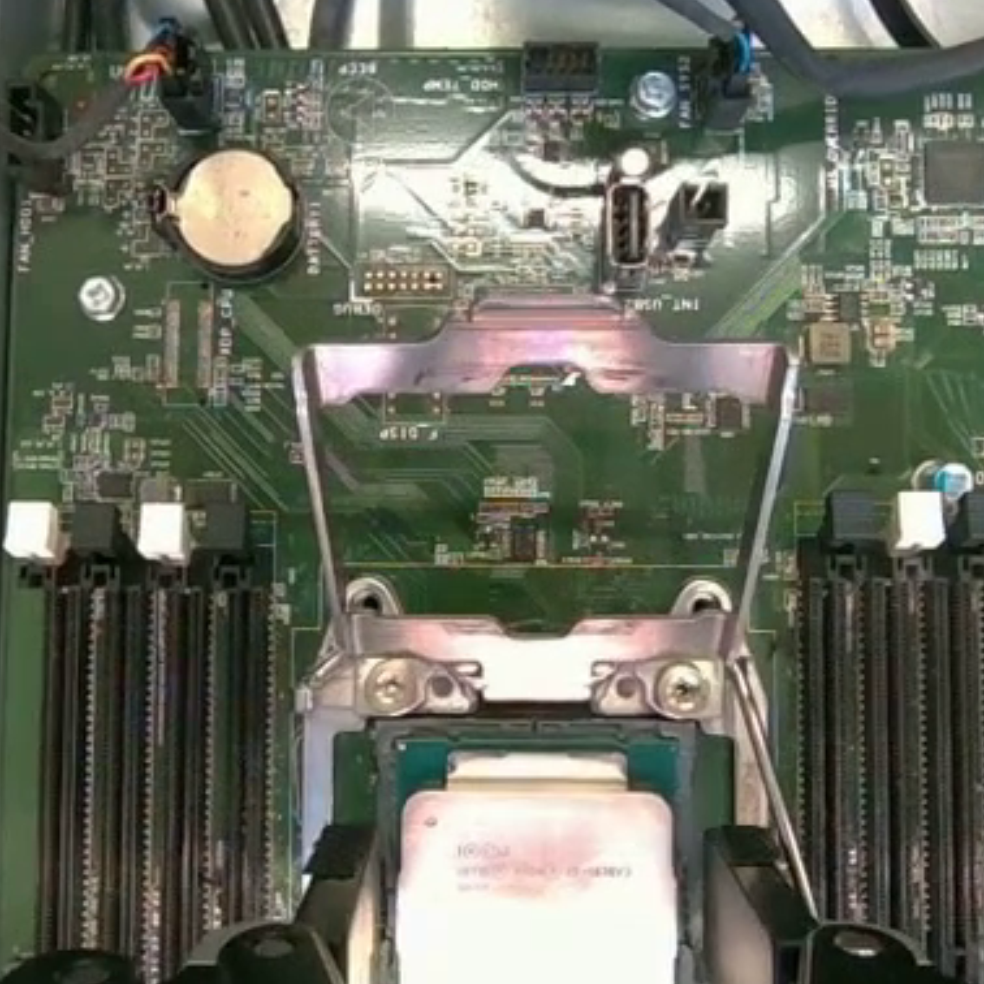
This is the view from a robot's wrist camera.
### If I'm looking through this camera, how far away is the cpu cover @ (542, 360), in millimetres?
Approximately 171mm

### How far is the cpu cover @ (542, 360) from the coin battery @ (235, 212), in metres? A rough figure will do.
Approximately 0.06m

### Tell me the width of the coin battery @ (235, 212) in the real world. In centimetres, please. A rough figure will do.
Approximately 2cm

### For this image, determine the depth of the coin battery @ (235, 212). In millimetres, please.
Approximately 172mm

